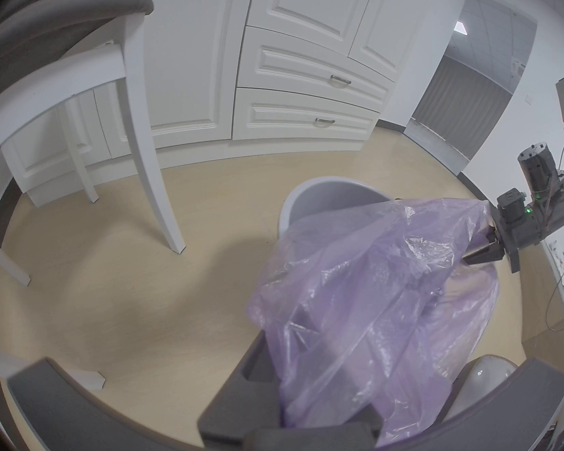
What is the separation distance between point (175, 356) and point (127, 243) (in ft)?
0.93

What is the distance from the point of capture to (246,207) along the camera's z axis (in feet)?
1.66

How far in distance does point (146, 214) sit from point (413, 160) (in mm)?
1801

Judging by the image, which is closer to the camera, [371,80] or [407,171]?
[371,80]

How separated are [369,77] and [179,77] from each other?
73.6 centimetres

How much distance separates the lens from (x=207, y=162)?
60.5cm

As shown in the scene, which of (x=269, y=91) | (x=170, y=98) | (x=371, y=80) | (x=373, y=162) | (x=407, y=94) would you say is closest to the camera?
(x=170, y=98)

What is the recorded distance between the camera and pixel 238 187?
0.55 m

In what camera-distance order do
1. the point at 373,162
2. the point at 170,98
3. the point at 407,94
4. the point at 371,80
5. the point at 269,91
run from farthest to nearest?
the point at 407,94 > the point at 373,162 > the point at 371,80 > the point at 269,91 > the point at 170,98

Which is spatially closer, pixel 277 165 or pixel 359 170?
pixel 277 165

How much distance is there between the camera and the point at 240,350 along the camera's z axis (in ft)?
0.92

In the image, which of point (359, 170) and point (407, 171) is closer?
point (359, 170)

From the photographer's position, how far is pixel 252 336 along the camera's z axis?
30.1cm

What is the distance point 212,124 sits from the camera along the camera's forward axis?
0.50m

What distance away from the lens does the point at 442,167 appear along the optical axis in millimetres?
1503

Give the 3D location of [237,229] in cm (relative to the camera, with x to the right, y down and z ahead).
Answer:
(-11.5, 0.9, 45.0)

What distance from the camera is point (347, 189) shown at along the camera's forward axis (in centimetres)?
26.5

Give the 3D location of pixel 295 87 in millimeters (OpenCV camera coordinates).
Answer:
(41, -474, 510)

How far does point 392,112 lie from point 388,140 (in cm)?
59.6

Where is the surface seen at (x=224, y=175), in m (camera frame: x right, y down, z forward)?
(-0.198, -0.170, 0.576)

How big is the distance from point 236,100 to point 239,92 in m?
0.03

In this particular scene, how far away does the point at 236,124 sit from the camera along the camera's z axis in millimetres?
538

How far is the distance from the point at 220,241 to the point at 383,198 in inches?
14.12
